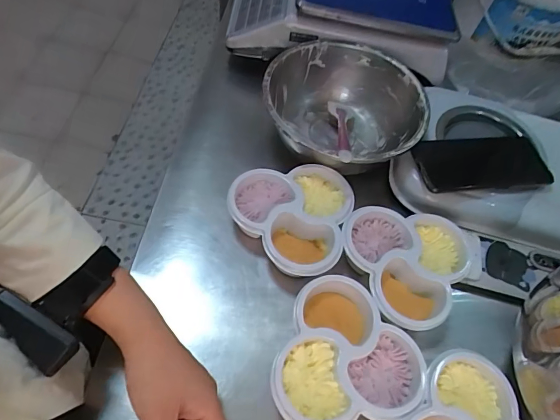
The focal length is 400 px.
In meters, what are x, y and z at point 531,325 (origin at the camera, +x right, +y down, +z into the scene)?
(0.235, 0.108, 0.374)

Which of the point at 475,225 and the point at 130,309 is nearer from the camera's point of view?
the point at 130,309

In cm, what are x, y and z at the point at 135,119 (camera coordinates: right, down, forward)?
(-55.5, -34.9, 153.9)

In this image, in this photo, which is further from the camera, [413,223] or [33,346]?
[413,223]

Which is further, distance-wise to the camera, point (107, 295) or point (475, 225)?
point (475, 225)

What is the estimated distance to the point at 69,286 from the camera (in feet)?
1.00

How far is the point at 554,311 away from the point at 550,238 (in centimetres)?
17.8

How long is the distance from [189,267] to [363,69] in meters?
0.36

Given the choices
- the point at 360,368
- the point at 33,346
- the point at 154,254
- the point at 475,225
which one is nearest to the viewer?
the point at 33,346

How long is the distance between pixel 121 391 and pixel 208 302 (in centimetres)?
11.4

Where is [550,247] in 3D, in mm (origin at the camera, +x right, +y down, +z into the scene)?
(335, 46, 495)

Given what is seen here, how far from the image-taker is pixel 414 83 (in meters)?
0.53

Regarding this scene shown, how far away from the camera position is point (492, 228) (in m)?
0.49

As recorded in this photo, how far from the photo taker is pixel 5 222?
0.925 ft

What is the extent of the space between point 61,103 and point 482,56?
1.55m

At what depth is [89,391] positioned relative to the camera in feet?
1.25

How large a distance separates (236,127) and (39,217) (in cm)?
32.5

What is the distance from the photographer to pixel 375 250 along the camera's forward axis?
0.45 m

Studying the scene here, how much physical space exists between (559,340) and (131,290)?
1.212ft

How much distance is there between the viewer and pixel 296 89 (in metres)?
0.58

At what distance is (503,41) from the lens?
2.196ft

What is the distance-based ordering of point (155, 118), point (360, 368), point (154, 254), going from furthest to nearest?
point (155, 118) > point (154, 254) > point (360, 368)

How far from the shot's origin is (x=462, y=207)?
0.49 meters
